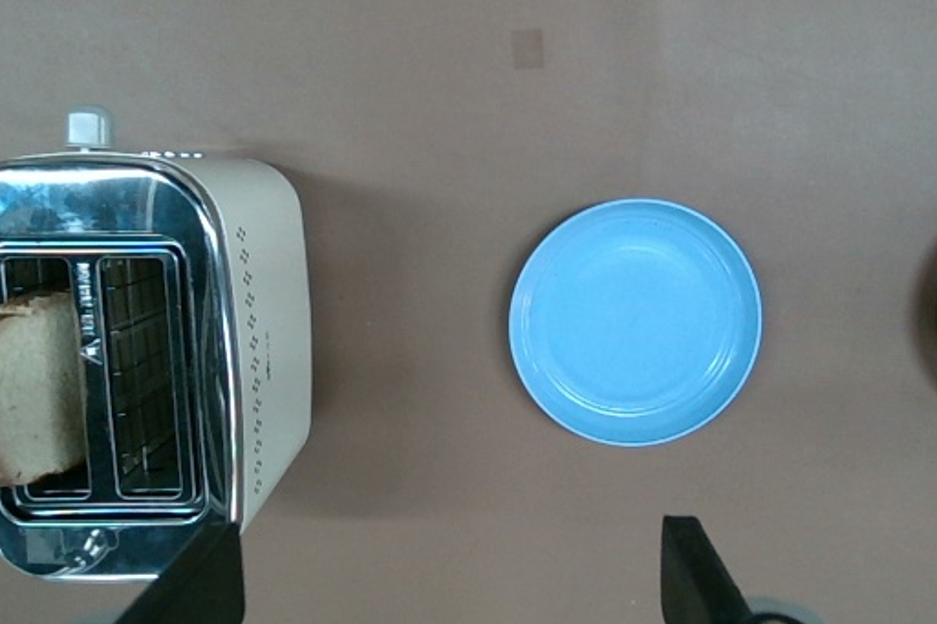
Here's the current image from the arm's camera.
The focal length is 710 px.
The breadth of the plate near (635, 297) is about 197 mm.
The distance of the plate near (635, 297) from the toaster near (176, 249) is about 339 mm.
From the camera's viewpoint, the farther of the top bread slice near (13, 387) and the plate near (635, 297) is the plate.
Relative to the camera, the toaster near (176, 249) sits at a depth of 381 mm.
